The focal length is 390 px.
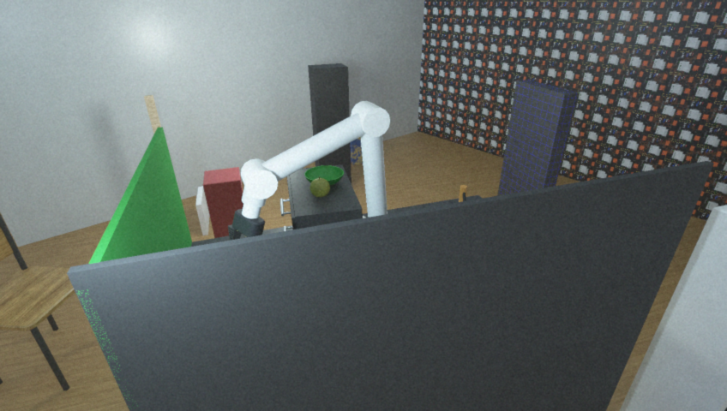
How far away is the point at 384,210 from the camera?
123.1cm

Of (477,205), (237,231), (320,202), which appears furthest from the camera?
(320,202)

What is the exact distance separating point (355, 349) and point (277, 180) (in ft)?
1.59

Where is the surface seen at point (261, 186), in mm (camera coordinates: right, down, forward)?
(-263, -50, 1019)

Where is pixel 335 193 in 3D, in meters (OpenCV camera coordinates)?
(-0.102, -0.042, 1.441)

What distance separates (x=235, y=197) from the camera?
8.710 feet

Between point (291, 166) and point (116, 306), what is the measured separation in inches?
19.67

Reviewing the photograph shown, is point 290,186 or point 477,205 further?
point 290,186

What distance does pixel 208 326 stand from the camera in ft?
2.74

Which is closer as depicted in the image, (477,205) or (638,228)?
(477,205)

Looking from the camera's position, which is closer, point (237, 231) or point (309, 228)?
point (309, 228)

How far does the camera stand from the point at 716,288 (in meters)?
1.30

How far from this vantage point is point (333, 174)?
1.56m

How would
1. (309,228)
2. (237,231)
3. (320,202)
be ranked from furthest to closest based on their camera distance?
(320,202)
(237,231)
(309,228)

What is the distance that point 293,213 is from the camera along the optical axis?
4.358 ft

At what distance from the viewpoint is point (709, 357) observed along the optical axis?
4.432ft

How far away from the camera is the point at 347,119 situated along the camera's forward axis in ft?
3.54

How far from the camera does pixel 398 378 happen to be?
1.11 m

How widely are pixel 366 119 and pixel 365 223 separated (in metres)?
0.34

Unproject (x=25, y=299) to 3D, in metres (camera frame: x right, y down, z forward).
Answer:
(-1.685, 0.468, 1.962)

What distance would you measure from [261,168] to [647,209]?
3.514ft

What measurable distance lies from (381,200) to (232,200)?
172.9 centimetres

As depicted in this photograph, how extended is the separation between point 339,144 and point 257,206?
27.8 centimetres
